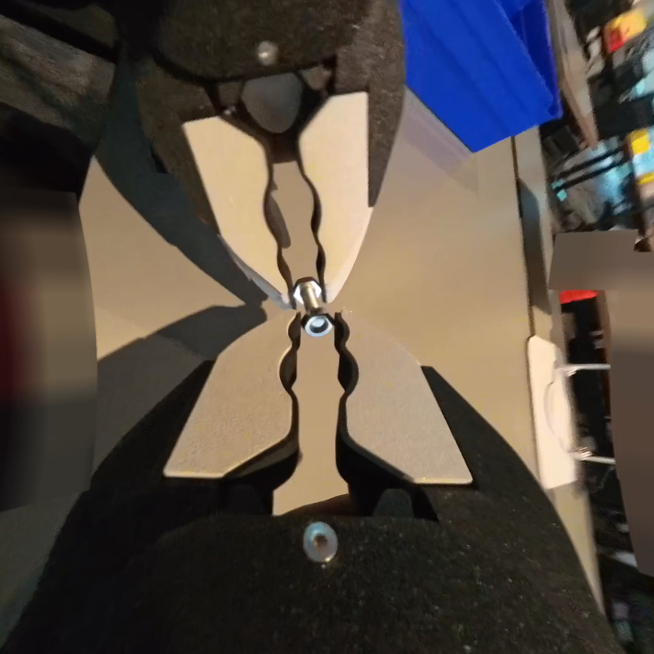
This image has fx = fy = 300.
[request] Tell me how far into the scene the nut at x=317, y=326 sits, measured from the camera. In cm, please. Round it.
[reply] 14 cm
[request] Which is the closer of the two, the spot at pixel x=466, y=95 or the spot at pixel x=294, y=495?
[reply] the spot at pixel x=294, y=495
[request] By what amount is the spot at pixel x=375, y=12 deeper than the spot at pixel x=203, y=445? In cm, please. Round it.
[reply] 3 cm
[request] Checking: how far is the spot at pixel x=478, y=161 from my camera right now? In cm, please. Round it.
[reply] 47 cm
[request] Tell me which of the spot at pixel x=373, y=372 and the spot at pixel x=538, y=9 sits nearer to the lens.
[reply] the spot at pixel x=373, y=372
